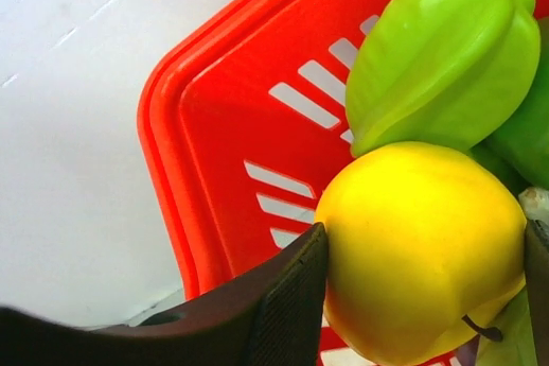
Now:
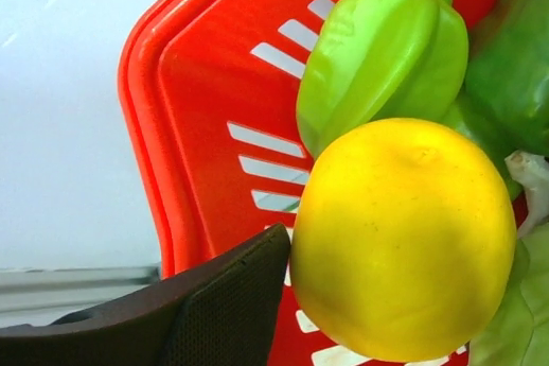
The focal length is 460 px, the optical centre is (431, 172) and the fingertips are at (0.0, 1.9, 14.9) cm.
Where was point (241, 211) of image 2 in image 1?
[261, 249]
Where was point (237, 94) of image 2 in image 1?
[254, 134]
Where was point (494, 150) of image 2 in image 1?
[510, 186]
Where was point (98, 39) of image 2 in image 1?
[98, 92]
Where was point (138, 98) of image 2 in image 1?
[159, 133]
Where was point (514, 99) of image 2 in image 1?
[534, 139]
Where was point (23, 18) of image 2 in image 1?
[28, 59]
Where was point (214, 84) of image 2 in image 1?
[231, 124]
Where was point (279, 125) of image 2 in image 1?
[292, 167]
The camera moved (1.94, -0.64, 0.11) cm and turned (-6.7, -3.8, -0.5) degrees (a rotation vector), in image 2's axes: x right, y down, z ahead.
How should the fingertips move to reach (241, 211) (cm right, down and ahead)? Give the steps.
Match in image 1: (261, 249)
Lens distortion: small
With the camera's turn undone = (261, 249) rotated by (6.7, 3.8, 0.5) degrees = (296, 192)
Shift in x = 296 − 241 = 55 px
Pixels from centre = 296 − 431 = -135 px
Depth = (focal length × move right − pixels from centre × move ahead) / shift = (460 × 1.94 − (-135) × 0.11) / 55 = (892.4 − (-14.85)) / 55 = 907.25 / 55 = 16.5 cm
Right of the camera = (x − centre x) × depth / focal length = (241 − 431) × 16.5 / 460 = -6.8 cm
Down from the camera = (y − centre y) × depth / focal length = (211 − 172) × 16.5 / 460 = 1.4 cm
Offset = (right, down, depth) − fingertips = (-6.8, 1.4, 16.5) − (0.0, 1.9, 14.9) = (-6.8, -0.5, 1.6) cm
Would closing now pinch that exact spot? no
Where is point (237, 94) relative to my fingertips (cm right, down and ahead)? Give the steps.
Match in image 1: (254, 134)
Lens distortion: small
With the camera's turn undone = (254, 134) rotated by (6.7, 3.8, 0.5) degrees = (286, 79)
Shift in x = 286 − 237 = 49 px
Pixels from centre = 286 − 431 = -145 px
Depth = (focal length × move right − pixels from centre × move ahead) / shift = (460 × 1.94 − (-145) × 0.11) / 49 = (892.4 − (-15.95)) / 49 = 908.35 / 49 = 18.5 cm
Right of the camera = (x − centre x) × depth / focal length = (237 − 431) × 18.5 / 460 = -7.8 cm
Down from the camera = (y − centre y) × depth / focal length = (94 − 172) × 18.5 / 460 = -3.1 cm
Offset = (right, down, depth) − fingertips = (-7.8, -3.1, 18.5) − (0.0, 1.9, 14.9) = (-7.8, -5.0, 3.6) cm
Would closing now pinch that exact spot? no
